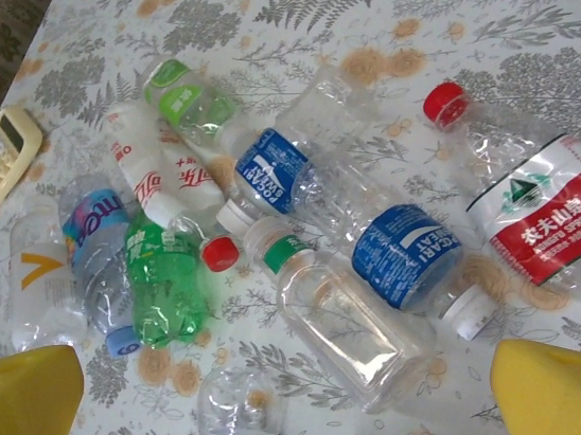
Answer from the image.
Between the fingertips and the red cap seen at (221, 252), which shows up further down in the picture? The fingertips.
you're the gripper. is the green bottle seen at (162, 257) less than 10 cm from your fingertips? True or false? False.
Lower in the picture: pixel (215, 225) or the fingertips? The fingertips.
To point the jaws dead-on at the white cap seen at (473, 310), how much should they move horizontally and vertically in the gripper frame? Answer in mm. Right by 114 mm / down by 89 mm.
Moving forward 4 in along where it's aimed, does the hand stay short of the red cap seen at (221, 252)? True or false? True.
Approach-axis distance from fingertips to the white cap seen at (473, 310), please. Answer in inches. 4.9 in.
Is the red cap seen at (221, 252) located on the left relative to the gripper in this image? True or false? True.
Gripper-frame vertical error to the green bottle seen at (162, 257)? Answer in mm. Down by 120 mm.
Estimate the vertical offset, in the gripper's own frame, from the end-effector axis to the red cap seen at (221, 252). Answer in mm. Down by 109 mm.
